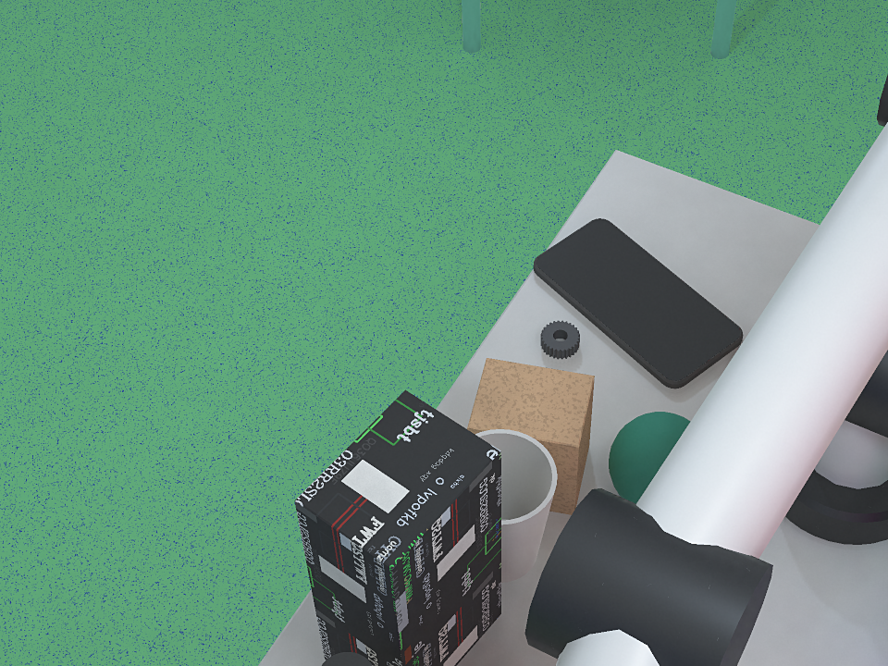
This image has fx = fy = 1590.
The distance between the camera and the phone seen at x=638, y=302 comes out to 45.0 in.
The camera is separated from the point at x=336, y=28 by 98.4 in.
Looking through the camera, the box seen at x=406, y=540 is about 32.4 in away.
Measured from the camera, the gear seen at x=560, y=333 is 44.5 in away.
